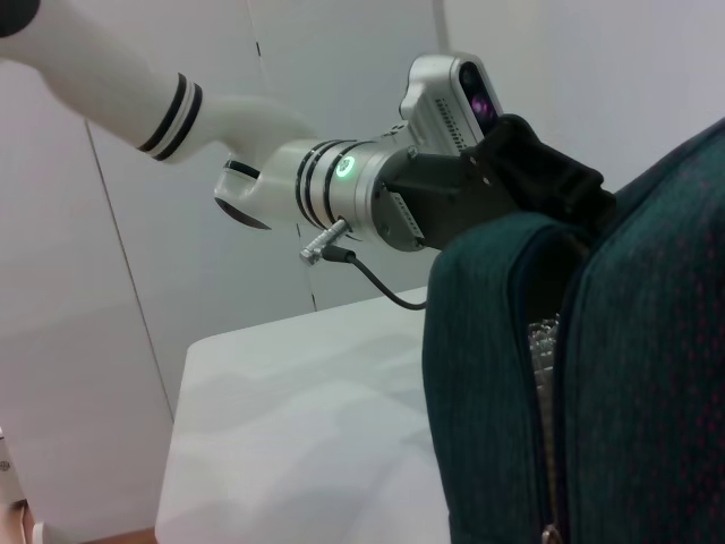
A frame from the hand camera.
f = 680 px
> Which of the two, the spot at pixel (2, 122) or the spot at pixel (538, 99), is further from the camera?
the spot at pixel (2, 122)
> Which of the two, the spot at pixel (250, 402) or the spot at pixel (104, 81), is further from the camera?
the spot at pixel (250, 402)
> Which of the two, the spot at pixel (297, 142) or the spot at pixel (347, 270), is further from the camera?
the spot at pixel (347, 270)
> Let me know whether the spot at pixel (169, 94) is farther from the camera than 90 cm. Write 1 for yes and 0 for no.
0
